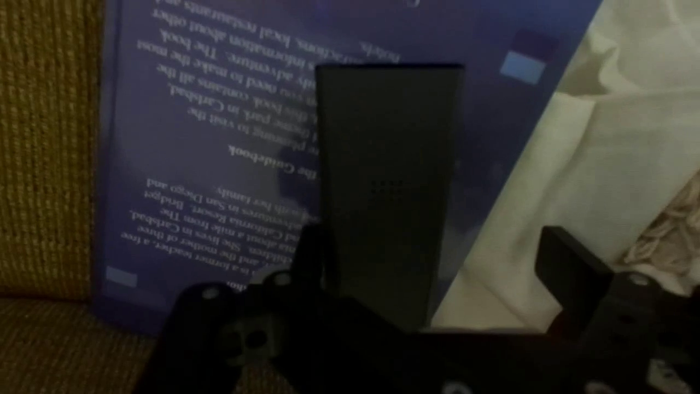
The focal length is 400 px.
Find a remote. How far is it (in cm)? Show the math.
Pixel: (388, 181)
Endpoints: (320, 197), (448, 197)
Size in pixels = 448 - 320 = 128 px
True size ≈ 4.6 cm
Distance from the camera = focal length · true size / size in pixels = 400 · 4.6 / 128 = 14.4 cm
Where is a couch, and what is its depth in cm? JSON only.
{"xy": [49, 137], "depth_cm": 16.2}
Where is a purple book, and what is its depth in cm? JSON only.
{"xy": [214, 169], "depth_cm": 15.1}
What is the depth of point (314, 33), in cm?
12.8
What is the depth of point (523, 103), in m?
0.13
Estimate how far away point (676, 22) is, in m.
0.15
